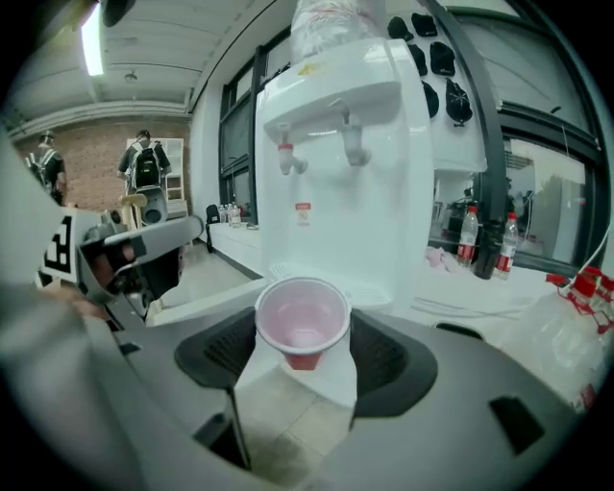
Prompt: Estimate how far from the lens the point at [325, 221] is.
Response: I'd estimate 0.241 metres.

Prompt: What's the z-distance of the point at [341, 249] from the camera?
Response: Around 0.235 metres.

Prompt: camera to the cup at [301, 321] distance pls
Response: About 0.106 metres from the camera.

